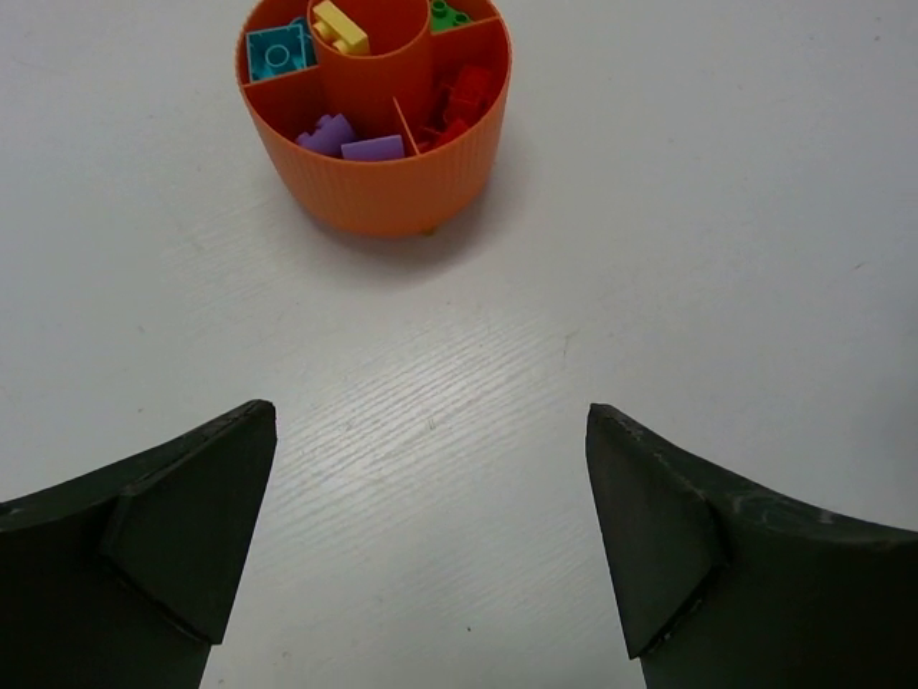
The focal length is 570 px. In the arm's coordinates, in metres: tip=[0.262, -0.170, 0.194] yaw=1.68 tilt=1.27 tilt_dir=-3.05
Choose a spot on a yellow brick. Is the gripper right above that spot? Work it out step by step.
Yellow brick: pixel (342, 27)
Where the gripper would land: (428, 500)
Error right in the image ≈ -0.045 m
Error up in the image ≈ 0.206 m
Image right, in the arm's axes = (cos(yaw), sin(yaw)) = (cos(1.68), sin(1.68)) = (-0.109, 0.994)
Image up, in the arm's axes = (-sin(yaw), cos(yaw)) = (-0.994, -0.109)
Move = error right * image right + error up * image up = -0.045 * (-0.109, 0.994) + 0.206 * (-0.994, -0.109) = (-0.200, -0.067) m
Target = tip + move = (0.262, -0.170) + (-0.200, -0.067) = (0.062, -0.237) m
Distance to move = sqrt((-0.200)^2 + (-0.067)^2) = 0.211 m
Lined up (within 0.02 m)? 0.211 >= 0.02, so no
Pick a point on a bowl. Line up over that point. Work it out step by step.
Bowl: pixel (379, 185)
Where the gripper would land: (428, 500)
Error right in the image ≈ -0.028 m
Error up in the image ≈ 0.153 m
Image right, in the arm's axes = (cos(yaw), sin(yaw)) = (cos(1.68), sin(1.68)) = (-0.109, 0.994)
Image up, in the arm's axes = (-sin(yaw), cos(yaw)) = (-0.994, -0.109)
Move = error right * image right + error up * image up = -0.028 * (-0.109, 0.994) + 0.153 * (-0.994, -0.109) = (-0.149, -0.045) m
Target = tip + move = (0.262, -0.170) + (-0.149, -0.045) = (0.113, -0.215) m
Distance to move = sqrt((-0.149)^2 + (-0.045)^2) = 0.156 m
Lined up to begin with (within 0.02 m)? 0.156 >= 0.02, so no
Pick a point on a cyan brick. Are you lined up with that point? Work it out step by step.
Cyan brick: pixel (280, 53)
Where the gripper would land: (428, 500)
Error right in the image ≈ -0.086 m
Error up in the image ≈ 0.228 m
Image right, in the arm's axes = (cos(yaw), sin(yaw)) = (cos(1.68), sin(1.68)) = (-0.109, 0.994)
Image up, in the arm's axes = (-sin(yaw), cos(yaw)) = (-0.994, -0.109)
Move = error right * image right + error up * image up = -0.086 * (-0.109, 0.994) + 0.228 * (-0.994, -0.109) = (-0.217, -0.110) m
Target = tip + move = (0.262, -0.170) + (-0.217, -0.110) = (0.045, -0.280) m
Distance to move = sqrt((-0.217)^2 + (-0.110)^2) = 0.243 m
Lined up (within 0.02 m)? 0.243 >= 0.02, so no
